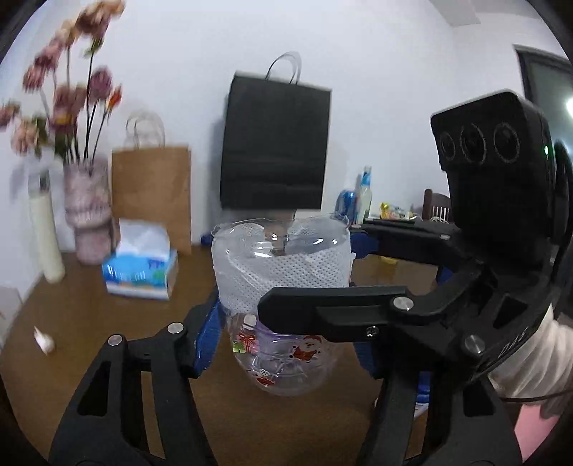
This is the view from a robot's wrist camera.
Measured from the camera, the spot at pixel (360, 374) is 22.3 centimeters away.
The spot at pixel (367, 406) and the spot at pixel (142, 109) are 70.3 centimeters apart.
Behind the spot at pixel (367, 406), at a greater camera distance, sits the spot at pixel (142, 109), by 22.8 centimeters.
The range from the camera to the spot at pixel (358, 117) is 68.9 centimeters.
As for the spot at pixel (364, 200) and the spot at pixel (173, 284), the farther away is the spot at pixel (364, 200).
